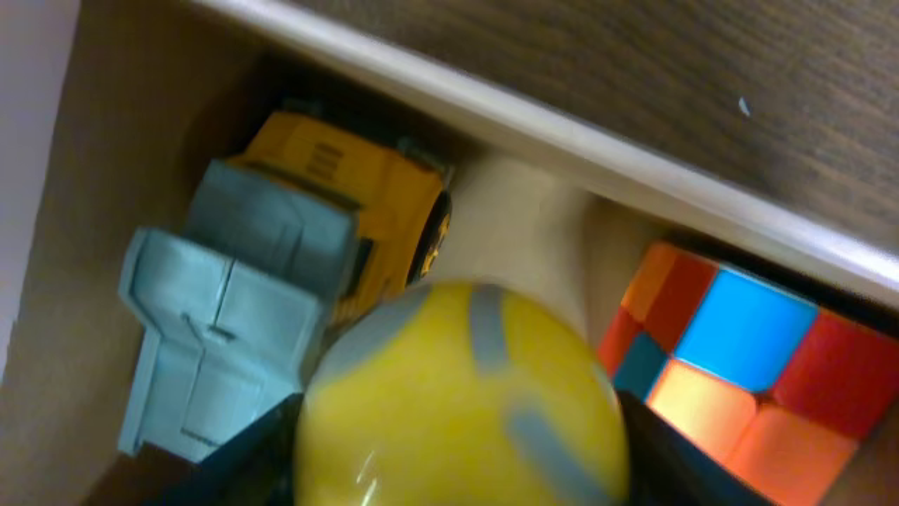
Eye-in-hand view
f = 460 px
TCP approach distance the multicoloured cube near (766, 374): 1.6 centimeters
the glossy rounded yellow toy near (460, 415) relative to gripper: 0.3 centimeters right / 2.1 centimeters up / 2.0 centimeters back
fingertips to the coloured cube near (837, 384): 9.4 centimeters
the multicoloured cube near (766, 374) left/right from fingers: 7.7 centimeters right
